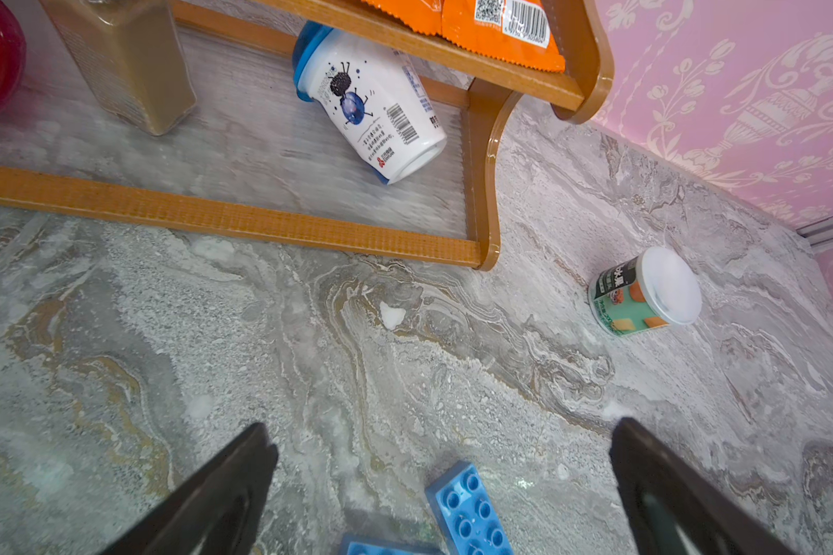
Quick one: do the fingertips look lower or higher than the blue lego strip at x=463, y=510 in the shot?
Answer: higher
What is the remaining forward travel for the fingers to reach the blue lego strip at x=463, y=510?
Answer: 61 mm
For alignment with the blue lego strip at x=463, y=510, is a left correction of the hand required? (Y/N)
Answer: N
